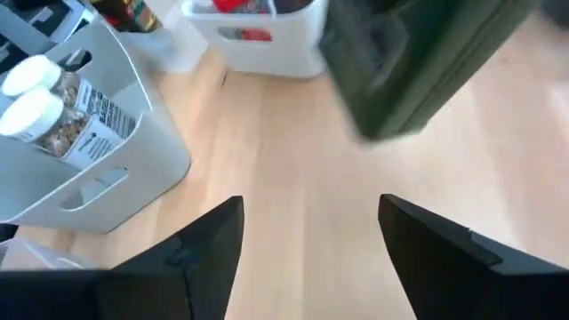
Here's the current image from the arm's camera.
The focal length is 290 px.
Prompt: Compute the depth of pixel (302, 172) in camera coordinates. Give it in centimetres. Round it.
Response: roughly 25 cm

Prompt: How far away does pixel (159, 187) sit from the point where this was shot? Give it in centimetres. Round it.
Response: roughly 27 cm

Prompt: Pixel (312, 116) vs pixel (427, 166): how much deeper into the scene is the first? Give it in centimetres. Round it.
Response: roughly 5 cm

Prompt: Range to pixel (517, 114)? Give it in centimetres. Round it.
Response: roughly 22 cm

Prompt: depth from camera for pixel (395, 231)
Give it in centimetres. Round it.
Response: roughly 9 cm

